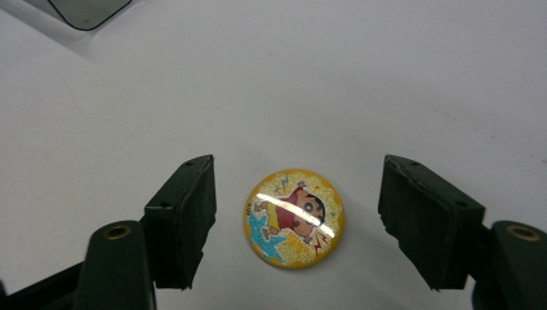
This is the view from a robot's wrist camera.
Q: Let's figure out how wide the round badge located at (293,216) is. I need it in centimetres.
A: 4.4
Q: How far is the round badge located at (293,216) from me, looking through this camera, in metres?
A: 0.125
